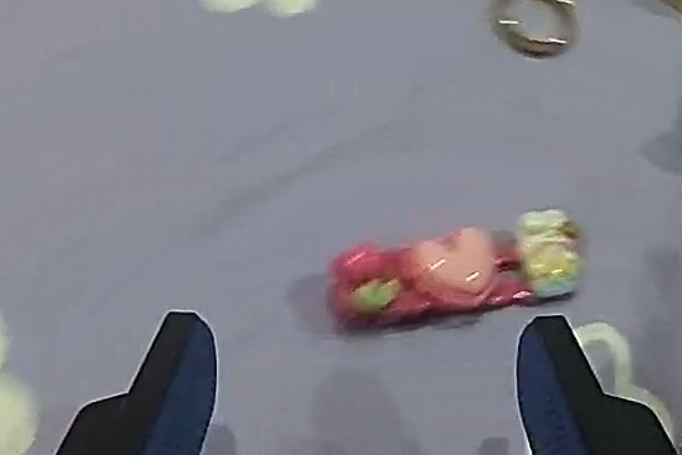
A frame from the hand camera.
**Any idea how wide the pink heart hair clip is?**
About 1.8 cm

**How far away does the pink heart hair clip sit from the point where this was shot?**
About 16.7 cm

